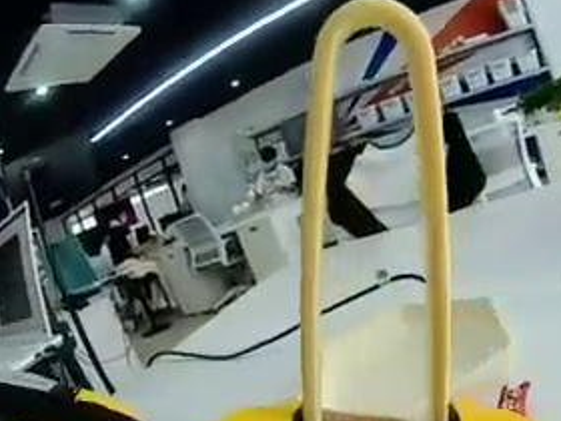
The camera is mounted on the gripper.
| depth reading for pixel x=481, y=347 | 343 millimetres |
| depth of pixel x=475, y=263 | 598 millimetres |
| lens-to-pixel x=151, y=369 distance | 716 millimetres |
| camera range to pixel x=83, y=269 | 1768 millimetres |
| pixel x=521, y=15 depth | 3847 millimetres |
| pixel x=91, y=65 observed depth | 3207 millimetres |
| pixel x=91, y=65 to pixel x=521, y=15 dist | 4474 millimetres |
| depth to pixel x=451, y=321 | 410 millimetres |
